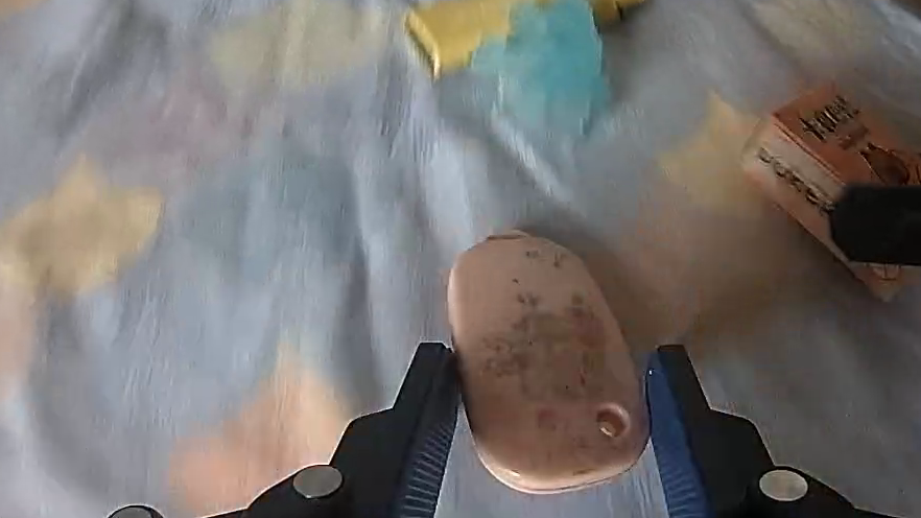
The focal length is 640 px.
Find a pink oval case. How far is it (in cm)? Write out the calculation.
Location: (546, 362)
Opposite edges: (459, 377), (626, 344)
Size in the image = sqrt((626 - 459)^2 + (377 - 344)^2) = 170 px
Real size: about 3.2 cm
Distance = focal length * real size / size in the image = 640 * 3.2 / 170 = 12.0 cm
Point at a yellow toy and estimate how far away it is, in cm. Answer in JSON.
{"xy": [464, 29], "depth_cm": 18.0}
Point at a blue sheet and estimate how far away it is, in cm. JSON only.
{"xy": [137, 127], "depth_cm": 15.5}
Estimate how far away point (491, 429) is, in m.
0.11
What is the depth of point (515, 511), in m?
0.12
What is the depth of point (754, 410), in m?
0.13
